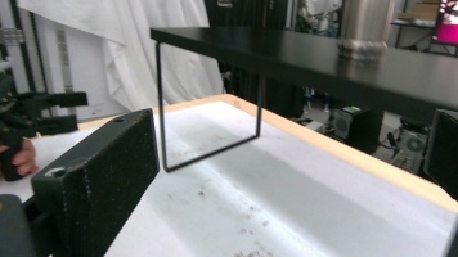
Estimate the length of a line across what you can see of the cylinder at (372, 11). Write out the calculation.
Physical size ≈ 4.1 cm
Opposite edges: (343, 7), (391, 14)
Size in pixels = √((391 - 343)² + (14 - 7)²) = 49 px
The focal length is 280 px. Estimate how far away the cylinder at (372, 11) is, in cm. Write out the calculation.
Distance = focal length · physical size / size in pixels = 280 · 4.1 / 49 = 23.4 cm
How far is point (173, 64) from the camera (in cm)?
193.4
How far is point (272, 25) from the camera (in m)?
2.470
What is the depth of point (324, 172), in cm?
46.2
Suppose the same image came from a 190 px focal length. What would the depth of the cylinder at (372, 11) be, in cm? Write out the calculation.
Distance = focal length · physical size / size in pixels = 190 · 4.1 / 49 = 15.9 cm
